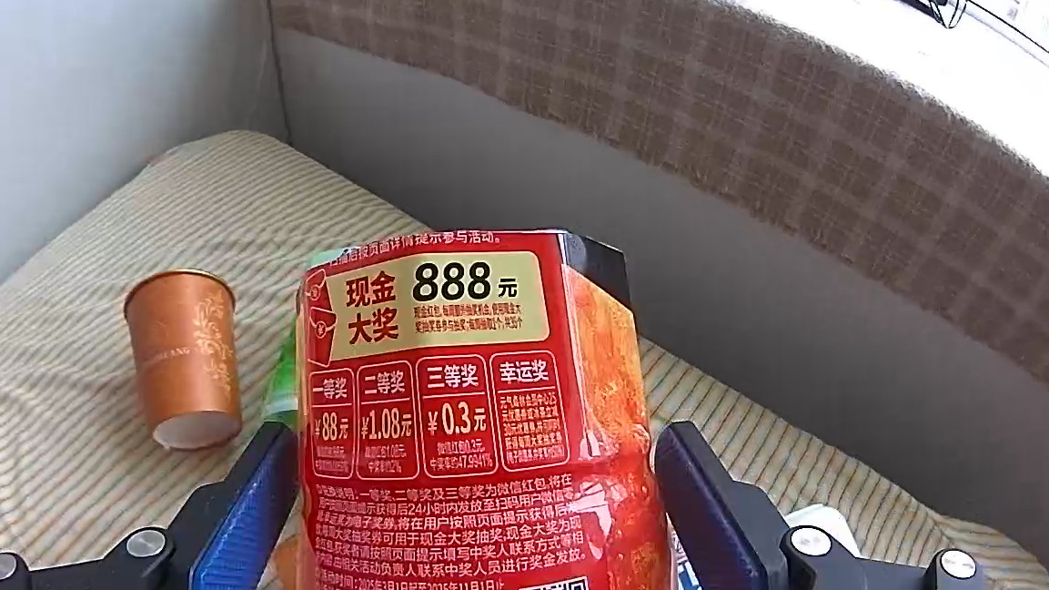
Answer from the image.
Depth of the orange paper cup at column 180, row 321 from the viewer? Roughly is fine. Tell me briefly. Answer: Depth: 26 centimetres.
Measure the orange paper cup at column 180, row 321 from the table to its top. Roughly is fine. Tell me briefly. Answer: Its top is 6 centimetres up.
